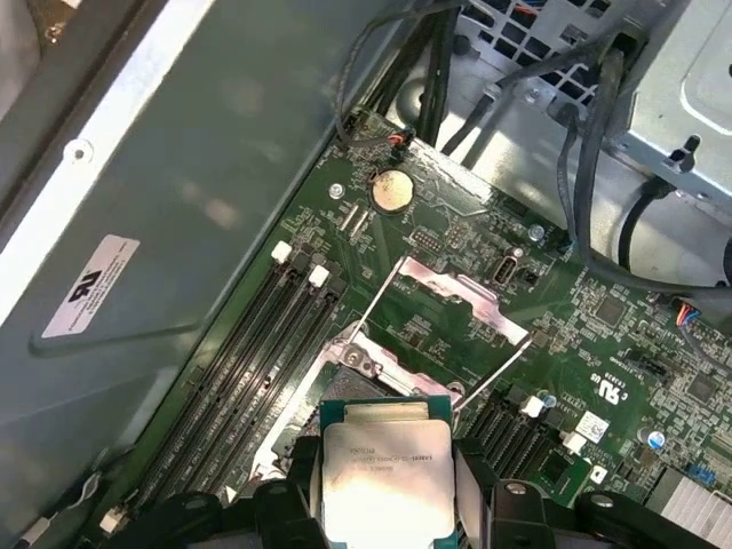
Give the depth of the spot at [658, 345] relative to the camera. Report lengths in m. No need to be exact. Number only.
0.22
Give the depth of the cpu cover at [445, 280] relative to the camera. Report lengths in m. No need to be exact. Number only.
0.22
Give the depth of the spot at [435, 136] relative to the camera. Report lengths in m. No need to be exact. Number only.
0.24
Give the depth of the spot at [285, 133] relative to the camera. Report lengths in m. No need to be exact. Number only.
0.17
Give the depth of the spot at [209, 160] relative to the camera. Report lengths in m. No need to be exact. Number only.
0.13
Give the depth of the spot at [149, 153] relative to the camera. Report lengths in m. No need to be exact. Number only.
0.10
